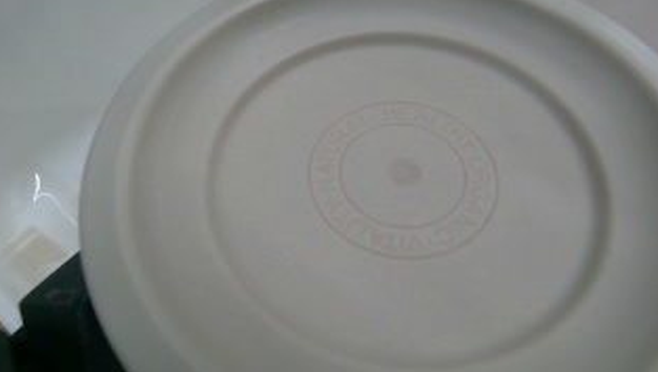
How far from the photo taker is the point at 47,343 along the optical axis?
68mm

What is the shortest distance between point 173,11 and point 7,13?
0.193ft

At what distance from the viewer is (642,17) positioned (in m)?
0.111

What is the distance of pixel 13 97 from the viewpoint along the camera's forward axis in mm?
145

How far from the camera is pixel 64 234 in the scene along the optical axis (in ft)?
0.498

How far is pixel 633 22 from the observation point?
112 millimetres

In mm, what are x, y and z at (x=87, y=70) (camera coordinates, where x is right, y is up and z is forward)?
(-84, 40, 162)

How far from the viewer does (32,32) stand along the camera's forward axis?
14.1 centimetres

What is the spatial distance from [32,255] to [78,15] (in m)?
0.079

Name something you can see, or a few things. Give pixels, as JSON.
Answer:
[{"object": "round cream plate", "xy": [408, 171]}]

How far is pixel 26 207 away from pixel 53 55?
0.169ft

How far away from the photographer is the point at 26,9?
137 millimetres

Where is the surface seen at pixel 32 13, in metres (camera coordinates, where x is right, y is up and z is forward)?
(-0.089, 0.052, 0.139)

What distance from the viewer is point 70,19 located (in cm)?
14.9
